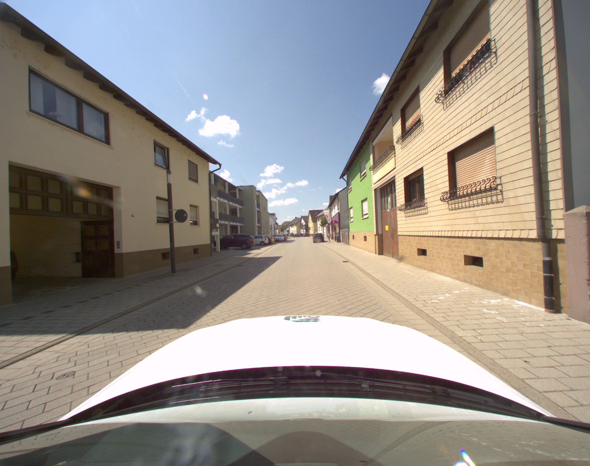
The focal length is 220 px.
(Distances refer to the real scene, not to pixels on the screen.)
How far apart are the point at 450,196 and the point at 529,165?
235 cm

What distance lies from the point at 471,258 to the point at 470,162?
2438 millimetres

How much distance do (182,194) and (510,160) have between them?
14.3 metres

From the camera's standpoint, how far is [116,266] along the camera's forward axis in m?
9.08

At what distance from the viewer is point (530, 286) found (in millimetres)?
3996

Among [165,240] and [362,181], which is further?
[362,181]

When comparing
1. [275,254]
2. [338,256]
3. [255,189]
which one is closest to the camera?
[338,256]

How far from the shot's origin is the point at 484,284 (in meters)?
5.08

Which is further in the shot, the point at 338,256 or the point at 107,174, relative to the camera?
the point at 338,256

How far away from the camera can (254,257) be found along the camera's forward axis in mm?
16511

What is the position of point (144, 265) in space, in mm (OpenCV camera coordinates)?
(-6830, 1428, 10159)

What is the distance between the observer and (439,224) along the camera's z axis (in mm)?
6647

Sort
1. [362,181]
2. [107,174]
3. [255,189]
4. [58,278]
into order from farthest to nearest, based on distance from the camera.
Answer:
[255,189] → [362,181] → [58,278] → [107,174]

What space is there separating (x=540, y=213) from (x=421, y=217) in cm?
405

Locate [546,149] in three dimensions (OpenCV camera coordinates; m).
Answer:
(4.15, -1.36, 3.55)

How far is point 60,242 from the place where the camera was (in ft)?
31.8

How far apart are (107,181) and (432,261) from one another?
12.1 m

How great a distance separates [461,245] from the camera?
19.0 ft

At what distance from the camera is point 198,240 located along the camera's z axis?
14976mm

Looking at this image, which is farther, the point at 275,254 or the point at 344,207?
the point at 344,207

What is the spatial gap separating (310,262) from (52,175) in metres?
10.1

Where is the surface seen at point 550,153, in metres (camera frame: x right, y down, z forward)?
(4.14, -1.28, 3.49)

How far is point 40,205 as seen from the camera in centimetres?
670
